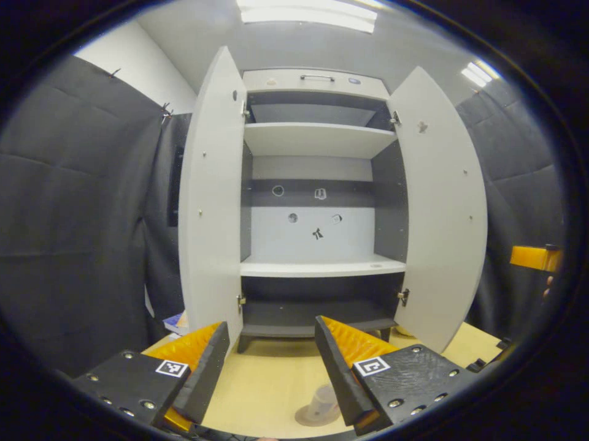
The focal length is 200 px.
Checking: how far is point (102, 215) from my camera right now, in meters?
0.600 m

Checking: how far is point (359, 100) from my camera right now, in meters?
0.577 m

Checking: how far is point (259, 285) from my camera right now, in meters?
0.755 m

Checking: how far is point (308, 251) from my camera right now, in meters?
0.832 m

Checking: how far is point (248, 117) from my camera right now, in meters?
0.550 m

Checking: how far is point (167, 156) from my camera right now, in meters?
1.004 m

